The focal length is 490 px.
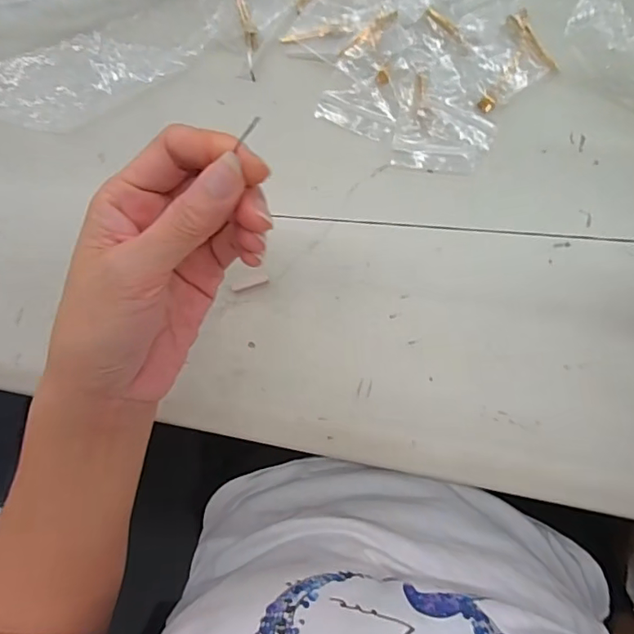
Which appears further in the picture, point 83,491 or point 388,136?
point 388,136

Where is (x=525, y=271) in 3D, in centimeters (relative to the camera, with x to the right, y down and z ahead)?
(12.5, -2.8, 29.9)

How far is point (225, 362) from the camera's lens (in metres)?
0.302

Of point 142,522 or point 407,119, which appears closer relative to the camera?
point 407,119

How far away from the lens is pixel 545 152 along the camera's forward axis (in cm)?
30.0

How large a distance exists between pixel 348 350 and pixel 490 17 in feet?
0.719

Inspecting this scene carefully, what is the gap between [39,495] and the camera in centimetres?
23.8

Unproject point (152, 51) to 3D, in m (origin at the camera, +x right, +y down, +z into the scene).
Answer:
(-0.107, -0.172, 0.308)

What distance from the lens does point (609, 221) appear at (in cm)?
29.5

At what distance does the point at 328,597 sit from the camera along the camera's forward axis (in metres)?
0.251

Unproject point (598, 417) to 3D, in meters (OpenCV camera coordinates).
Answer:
(0.163, 0.058, 0.291)

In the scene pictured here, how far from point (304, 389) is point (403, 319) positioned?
0.074m

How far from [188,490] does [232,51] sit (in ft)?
1.259

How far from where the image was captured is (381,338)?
30.0 centimetres

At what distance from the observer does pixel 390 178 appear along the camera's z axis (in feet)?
0.997

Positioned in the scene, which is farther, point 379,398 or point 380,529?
point 380,529

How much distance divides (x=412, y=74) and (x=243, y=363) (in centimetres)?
20.5

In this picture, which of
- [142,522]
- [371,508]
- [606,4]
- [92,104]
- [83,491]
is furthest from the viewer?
[142,522]

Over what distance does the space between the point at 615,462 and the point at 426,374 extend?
0.115 metres

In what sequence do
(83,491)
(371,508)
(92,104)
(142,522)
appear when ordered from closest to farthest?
1. (83,491)
2. (92,104)
3. (371,508)
4. (142,522)

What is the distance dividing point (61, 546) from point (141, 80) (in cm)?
27.9

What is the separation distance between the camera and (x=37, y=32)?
0.319 meters

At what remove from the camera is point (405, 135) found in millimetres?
298
